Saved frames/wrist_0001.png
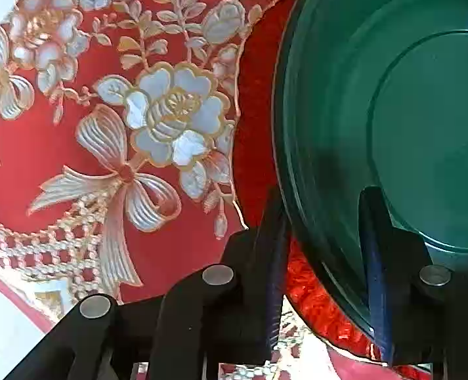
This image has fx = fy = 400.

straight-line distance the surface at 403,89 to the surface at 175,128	10.4 cm
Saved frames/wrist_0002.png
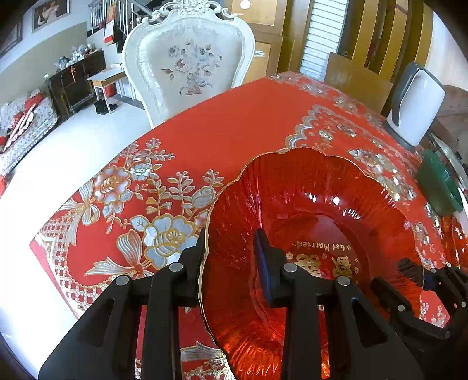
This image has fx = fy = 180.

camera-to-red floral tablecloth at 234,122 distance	25.9 cm
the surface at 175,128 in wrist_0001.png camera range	18.9 cm
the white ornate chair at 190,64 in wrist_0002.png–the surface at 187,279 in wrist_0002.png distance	67.2 cm
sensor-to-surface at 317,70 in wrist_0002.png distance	78.3 cm
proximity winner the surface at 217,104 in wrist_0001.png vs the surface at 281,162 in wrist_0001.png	the surface at 281,162 in wrist_0001.png
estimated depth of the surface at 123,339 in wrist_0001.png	7.9 cm
